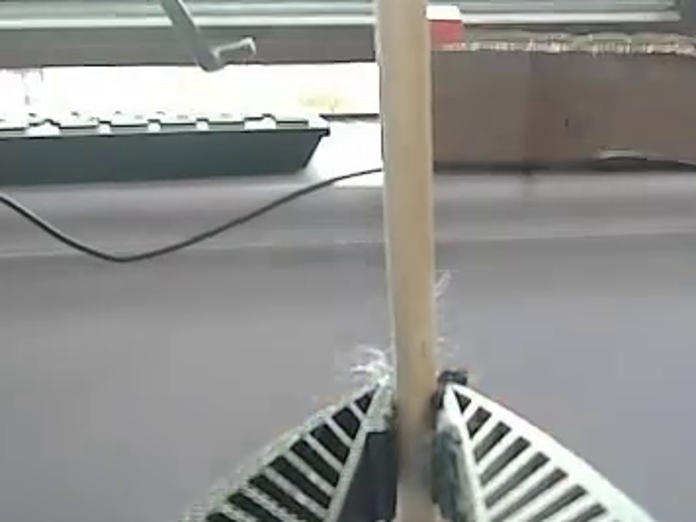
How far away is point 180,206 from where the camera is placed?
1.175ft

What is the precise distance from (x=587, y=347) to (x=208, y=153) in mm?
200

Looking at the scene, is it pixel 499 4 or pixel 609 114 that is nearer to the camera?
pixel 609 114

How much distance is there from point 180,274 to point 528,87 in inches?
6.80

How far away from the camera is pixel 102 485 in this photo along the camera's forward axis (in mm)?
437

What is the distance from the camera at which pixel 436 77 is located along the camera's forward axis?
352 mm

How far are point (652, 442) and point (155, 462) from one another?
0.813 feet

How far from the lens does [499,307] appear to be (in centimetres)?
41.2

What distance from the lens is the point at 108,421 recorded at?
426 millimetres

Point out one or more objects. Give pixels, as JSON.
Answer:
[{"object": "window sill", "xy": [251, 198]}, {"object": "held chopstick", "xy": [405, 155]}]

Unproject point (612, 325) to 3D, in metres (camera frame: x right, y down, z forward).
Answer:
(0.128, 0.031, 0.417)

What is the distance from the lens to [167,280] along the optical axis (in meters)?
0.402

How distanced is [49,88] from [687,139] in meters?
0.510

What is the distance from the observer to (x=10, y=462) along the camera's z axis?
0.431 metres

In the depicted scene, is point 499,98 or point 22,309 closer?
point 499,98

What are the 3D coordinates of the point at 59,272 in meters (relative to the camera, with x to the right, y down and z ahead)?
(-0.125, 0.005, 0.399)

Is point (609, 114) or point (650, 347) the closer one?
point (609, 114)

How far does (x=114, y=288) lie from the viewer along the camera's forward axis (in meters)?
0.403
